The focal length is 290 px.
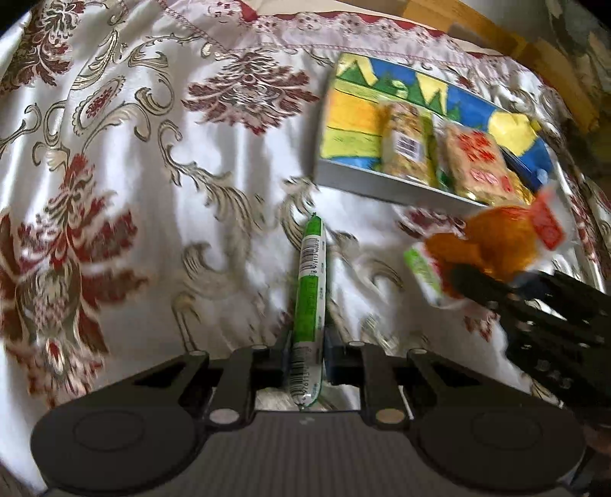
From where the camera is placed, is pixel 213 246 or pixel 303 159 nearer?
pixel 213 246

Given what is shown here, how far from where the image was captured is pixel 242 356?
92 mm

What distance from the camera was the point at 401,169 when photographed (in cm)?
25.0

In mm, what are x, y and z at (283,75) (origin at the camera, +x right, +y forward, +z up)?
(-33, 311, 249)

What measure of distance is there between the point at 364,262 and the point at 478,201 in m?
0.15

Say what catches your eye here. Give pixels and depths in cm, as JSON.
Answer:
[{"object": "green-and-white sausage stick", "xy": [309, 291], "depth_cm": 16.4}, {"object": "shallow colourful box", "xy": [382, 184], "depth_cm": 24.4}]

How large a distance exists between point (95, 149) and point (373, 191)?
24.9cm

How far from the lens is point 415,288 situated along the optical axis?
220mm

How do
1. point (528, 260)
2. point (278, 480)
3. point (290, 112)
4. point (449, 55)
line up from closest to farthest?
point (278, 480) → point (528, 260) → point (290, 112) → point (449, 55)

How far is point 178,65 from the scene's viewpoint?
10.50 inches

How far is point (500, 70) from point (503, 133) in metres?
0.21

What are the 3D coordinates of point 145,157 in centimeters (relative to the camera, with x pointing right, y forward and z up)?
(-13.2, 19.0, 8.8)

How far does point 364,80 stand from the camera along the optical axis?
0.35 m

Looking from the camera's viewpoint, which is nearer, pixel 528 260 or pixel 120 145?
pixel 528 260

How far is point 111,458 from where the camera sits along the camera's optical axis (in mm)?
36

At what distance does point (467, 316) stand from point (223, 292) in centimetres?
21.4

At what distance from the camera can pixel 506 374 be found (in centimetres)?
21.6

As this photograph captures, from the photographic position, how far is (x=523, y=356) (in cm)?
10.5
